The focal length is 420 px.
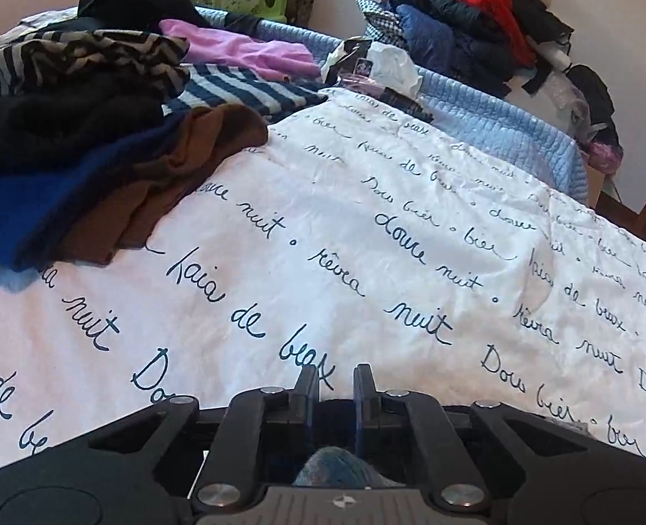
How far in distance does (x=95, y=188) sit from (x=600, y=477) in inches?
11.53

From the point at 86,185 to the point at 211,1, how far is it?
5.709 feet

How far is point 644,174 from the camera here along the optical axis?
1741mm

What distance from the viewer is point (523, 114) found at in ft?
2.344

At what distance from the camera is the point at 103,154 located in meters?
0.254

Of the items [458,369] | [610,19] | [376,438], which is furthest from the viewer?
[610,19]

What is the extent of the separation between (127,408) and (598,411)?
0.279 m

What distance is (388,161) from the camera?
1.338 feet

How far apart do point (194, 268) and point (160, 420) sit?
0.160m

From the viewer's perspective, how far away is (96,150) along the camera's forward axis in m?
0.253

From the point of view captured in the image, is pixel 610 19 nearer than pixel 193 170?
No

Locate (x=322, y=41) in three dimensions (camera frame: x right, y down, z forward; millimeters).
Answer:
(-5, -484, 821)

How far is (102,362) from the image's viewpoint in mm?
184

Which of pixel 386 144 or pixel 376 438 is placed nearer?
pixel 376 438

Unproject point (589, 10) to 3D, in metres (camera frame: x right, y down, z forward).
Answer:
(1.311, -1.284, 1.477)

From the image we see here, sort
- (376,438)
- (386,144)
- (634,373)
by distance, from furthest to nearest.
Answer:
(386,144)
(634,373)
(376,438)

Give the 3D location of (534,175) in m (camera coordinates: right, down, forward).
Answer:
(0.345, -0.146, 0.611)

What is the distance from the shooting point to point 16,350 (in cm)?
17.4

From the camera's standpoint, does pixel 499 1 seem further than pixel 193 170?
Yes

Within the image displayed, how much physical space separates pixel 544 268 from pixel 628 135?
2095 millimetres

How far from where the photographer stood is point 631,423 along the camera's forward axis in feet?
0.691

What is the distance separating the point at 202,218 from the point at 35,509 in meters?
0.234

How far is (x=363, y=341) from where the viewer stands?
0.742 ft
